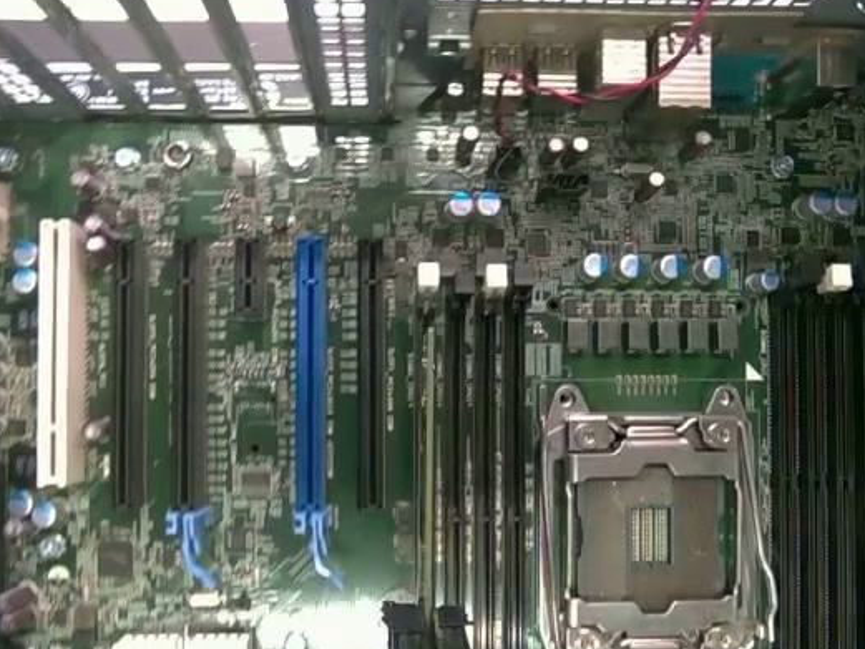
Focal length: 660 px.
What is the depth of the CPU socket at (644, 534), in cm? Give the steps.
Real span ≈ 7.7 cm
Edge pixels: (538, 536), (762, 532)
Apparent span = √((762 - 538)² + (536 - 532)²) = 224 px
Depth = focal length · real span / apparent span = 660 · 7.7 / 224 = 22.7 cm
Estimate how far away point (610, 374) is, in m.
0.23
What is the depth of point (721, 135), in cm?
22.9
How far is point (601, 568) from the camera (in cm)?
22.2
